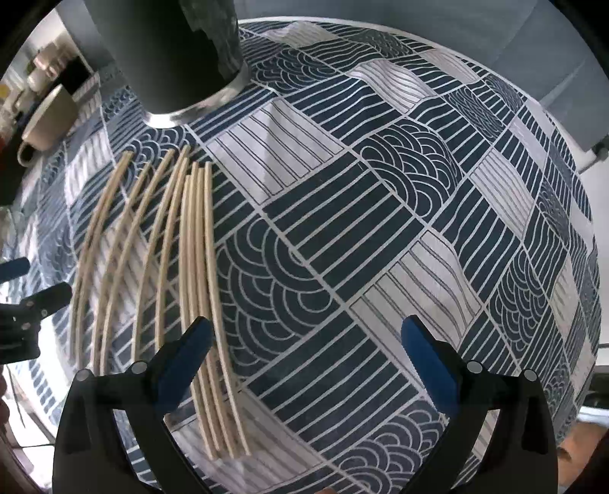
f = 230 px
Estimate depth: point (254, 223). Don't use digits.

one hundred thirty-seven millimetres

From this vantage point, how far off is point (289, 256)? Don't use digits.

one hundred thirty-three millimetres

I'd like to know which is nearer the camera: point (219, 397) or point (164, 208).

point (219, 397)

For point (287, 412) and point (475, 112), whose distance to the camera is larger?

point (475, 112)

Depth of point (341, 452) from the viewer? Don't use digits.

one hundred four millimetres

